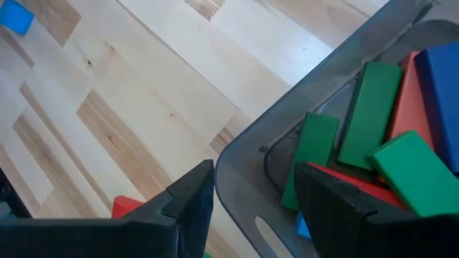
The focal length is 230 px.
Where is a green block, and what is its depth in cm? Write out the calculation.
Pixel: (378, 82)
Edge pixels: (356, 165), (383, 63)
Span in the image = sqrt((383 - 356)**2 + (165 - 63)**2) = 106 px
Real span ~ 7.3 cm
Depth = focal length * real span / span in the image = 230 * 7.3 / 106 = 15.8 cm
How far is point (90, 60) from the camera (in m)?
0.268
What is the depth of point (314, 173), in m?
0.089
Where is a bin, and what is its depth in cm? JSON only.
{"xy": [413, 24], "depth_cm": 16.9}
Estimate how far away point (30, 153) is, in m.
0.293
